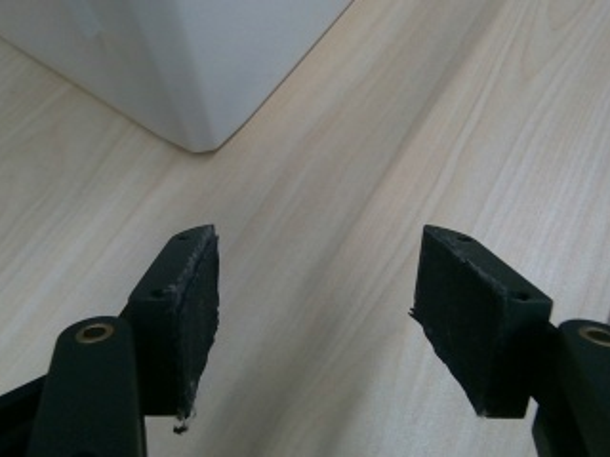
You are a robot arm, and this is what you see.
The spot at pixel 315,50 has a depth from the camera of 215 mm.
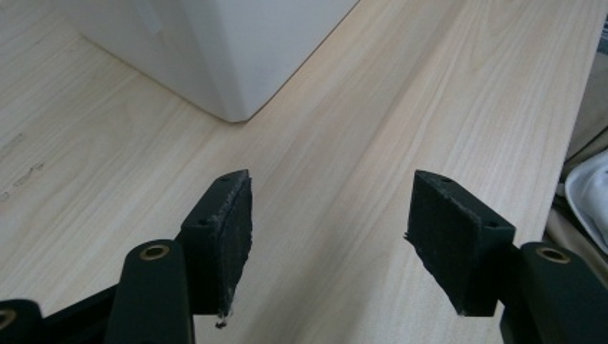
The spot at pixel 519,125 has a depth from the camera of 197 mm.
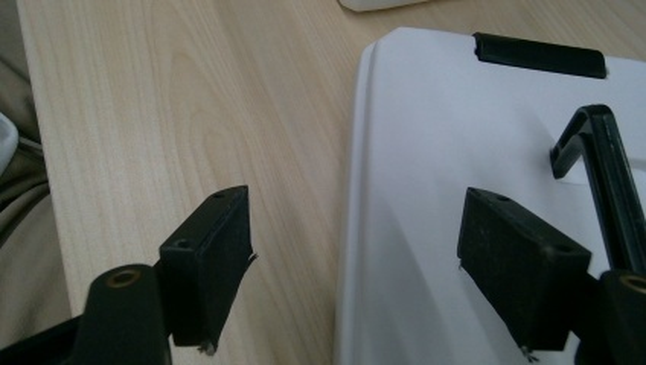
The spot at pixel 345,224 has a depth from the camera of 141 mm.
